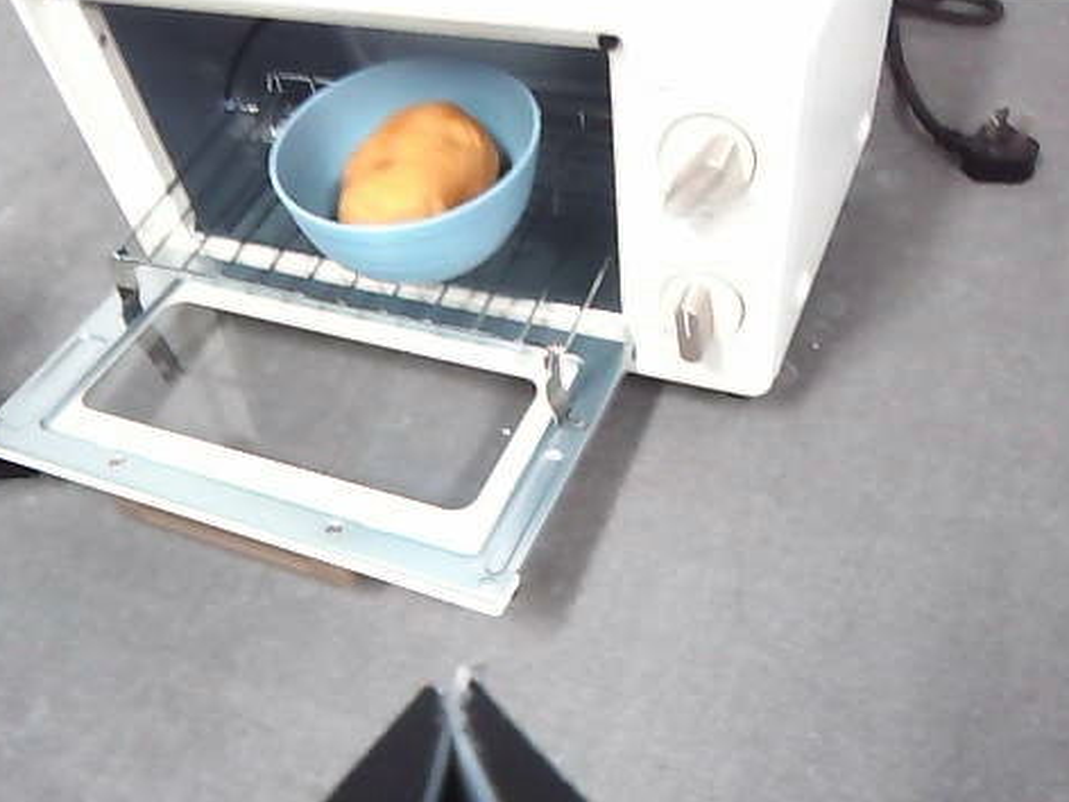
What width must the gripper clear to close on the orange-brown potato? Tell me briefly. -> The orange-brown potato: about 7.0cm.
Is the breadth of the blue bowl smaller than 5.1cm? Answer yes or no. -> No
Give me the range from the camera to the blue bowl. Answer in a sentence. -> Its depth is about 42.4cm.
